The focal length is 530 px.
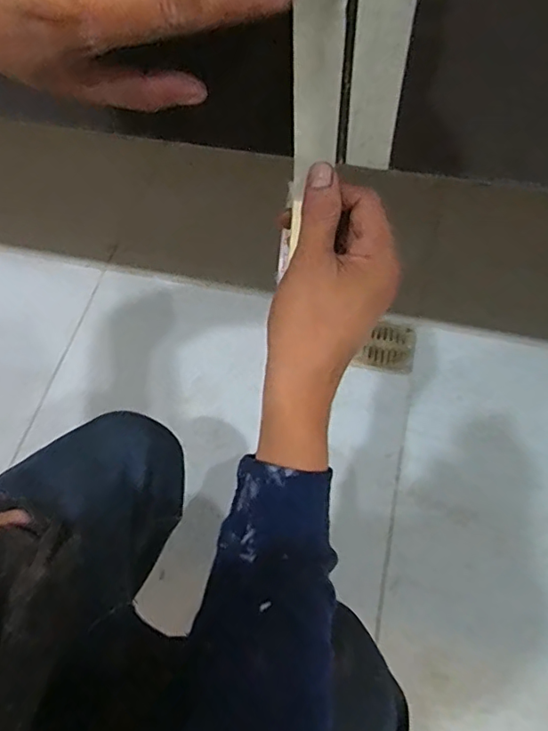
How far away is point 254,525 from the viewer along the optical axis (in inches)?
12.24

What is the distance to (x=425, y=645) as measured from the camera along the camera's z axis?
72.4 cm

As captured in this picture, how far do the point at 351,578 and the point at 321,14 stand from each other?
2.359 feet

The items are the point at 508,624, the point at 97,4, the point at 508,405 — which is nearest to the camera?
the point at 97,4

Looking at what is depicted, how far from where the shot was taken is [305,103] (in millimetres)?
267

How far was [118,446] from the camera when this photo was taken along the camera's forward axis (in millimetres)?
556

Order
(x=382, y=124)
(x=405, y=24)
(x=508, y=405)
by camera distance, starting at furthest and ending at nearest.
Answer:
(x=508, y=405) → (x=382, y=124) → (x=405, y=24)

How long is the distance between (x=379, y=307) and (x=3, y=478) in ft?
1.455

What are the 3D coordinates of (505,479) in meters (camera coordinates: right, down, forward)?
(0.348, 0.169, 0.813)

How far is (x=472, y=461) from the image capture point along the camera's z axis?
0.826 m

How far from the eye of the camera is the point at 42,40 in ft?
0.666

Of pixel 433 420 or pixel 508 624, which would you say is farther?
pixel 433 420

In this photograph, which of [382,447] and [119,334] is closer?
[382,447]

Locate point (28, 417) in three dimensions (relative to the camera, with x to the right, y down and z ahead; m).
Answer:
(-0.419, 0.087, 0.908)

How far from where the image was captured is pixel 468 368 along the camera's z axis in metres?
0.887

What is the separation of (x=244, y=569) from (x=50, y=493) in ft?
0.944

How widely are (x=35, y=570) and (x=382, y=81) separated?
349mm

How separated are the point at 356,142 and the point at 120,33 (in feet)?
0.454

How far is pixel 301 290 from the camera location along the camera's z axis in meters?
0.299

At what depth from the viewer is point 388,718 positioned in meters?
0.403

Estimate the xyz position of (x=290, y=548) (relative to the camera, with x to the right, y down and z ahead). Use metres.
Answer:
(0.009, 0.101, 0.304)

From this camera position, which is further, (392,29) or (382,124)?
(382,124)

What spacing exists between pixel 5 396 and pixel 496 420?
0.822 m
